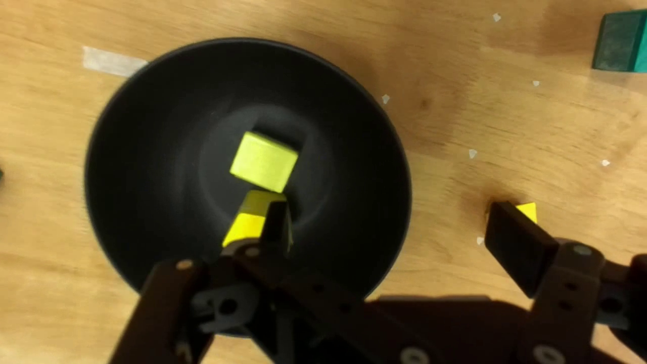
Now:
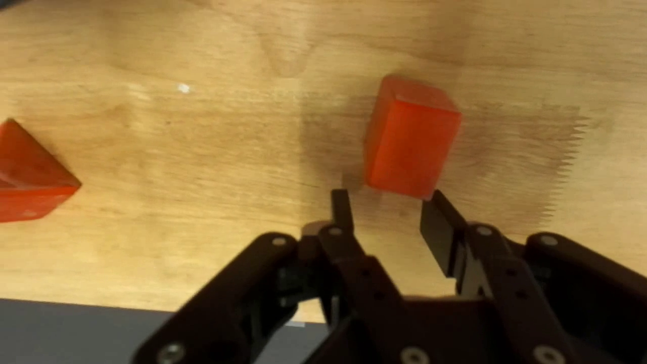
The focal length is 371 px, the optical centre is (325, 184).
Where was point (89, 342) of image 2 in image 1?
out of view
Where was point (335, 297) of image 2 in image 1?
on the gripper
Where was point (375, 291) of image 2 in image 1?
on the gripper
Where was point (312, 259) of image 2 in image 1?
on the gripper
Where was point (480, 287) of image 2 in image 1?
on the gripper
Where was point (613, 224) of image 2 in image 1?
out of view
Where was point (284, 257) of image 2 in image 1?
on the gripper
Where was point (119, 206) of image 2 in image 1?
out of view
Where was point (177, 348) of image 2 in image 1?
on the gripper
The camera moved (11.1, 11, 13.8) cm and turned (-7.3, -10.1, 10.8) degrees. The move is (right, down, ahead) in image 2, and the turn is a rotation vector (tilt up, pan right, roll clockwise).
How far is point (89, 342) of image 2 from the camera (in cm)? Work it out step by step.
Match in image 1: out of view, so can't triangulate
Estimated depth ≈ 26.4 cm
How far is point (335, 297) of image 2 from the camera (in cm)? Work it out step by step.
Match in image 1: it moves with the camera, so can't triangulate
Estimated depth ≈ 10.2 cm
